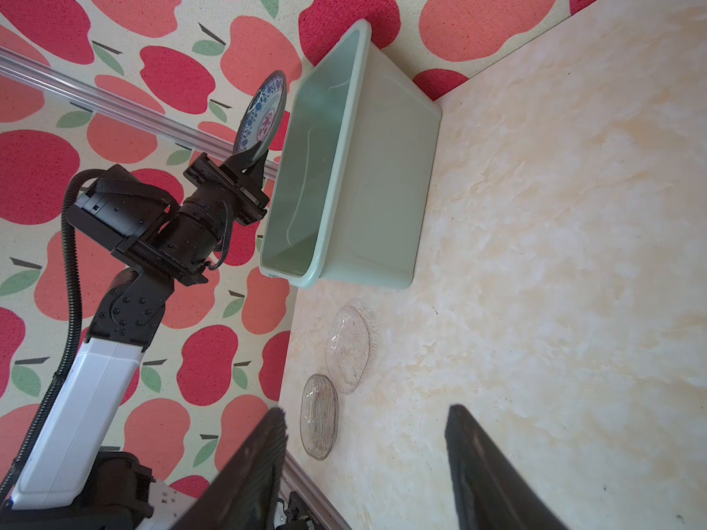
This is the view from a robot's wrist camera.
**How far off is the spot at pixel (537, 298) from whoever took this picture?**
32.6 cm.

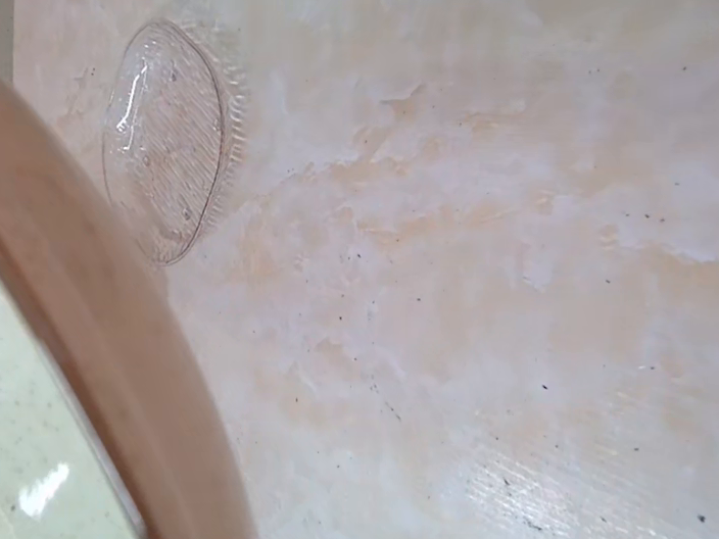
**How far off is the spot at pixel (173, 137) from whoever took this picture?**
47.1 cm.

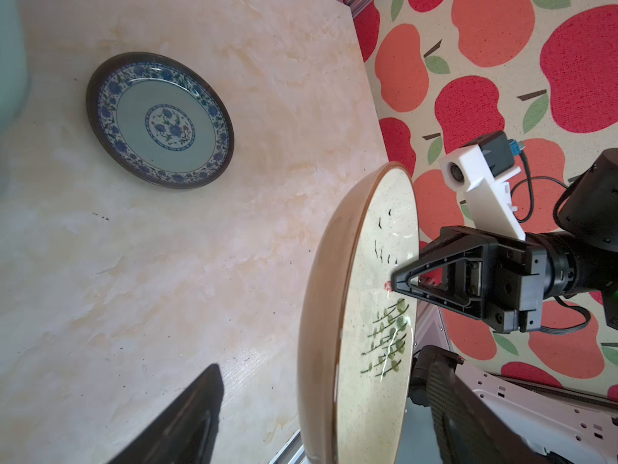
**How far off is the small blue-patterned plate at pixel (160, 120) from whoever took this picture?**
32.4 cm.

